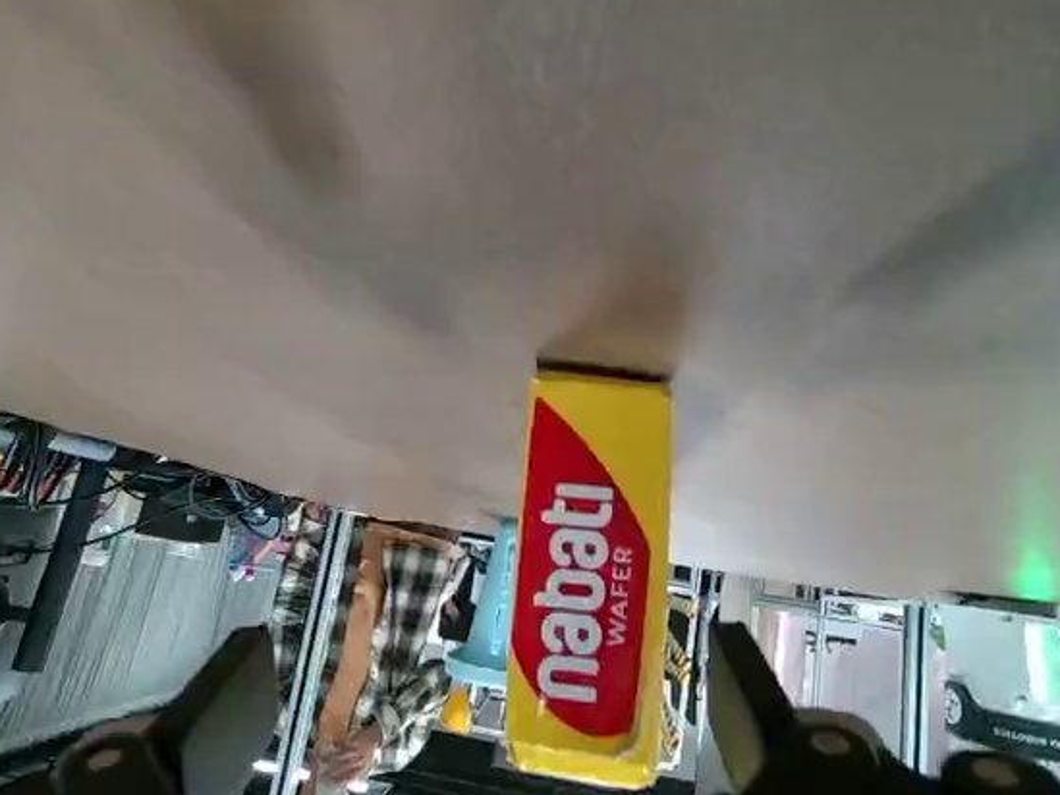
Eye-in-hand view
What's the span of the yellow box at <585, 664> along its longest direction? Around 9.0 centimeters, longest side.
Grasp planning: width of the yellow box at <585, 664>? 3.4 centimeters, roughly.
How far away does the yellow box at <585, 664> sit from the point where this was shot? It's about 16.4 centimeters away.
